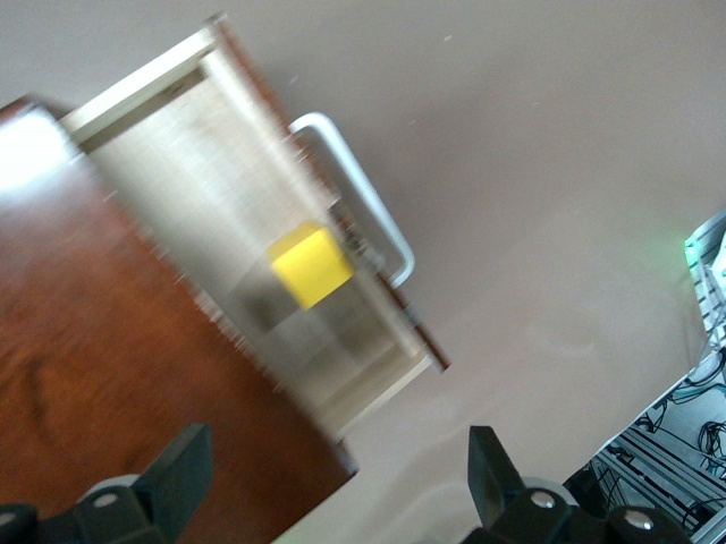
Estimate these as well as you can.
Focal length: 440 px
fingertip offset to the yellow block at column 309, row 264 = 37 millimetres to the left, then 55 millimetres up, then 198 millimetres forward
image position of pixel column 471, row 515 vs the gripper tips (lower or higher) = lower
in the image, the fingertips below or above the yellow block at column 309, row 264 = below
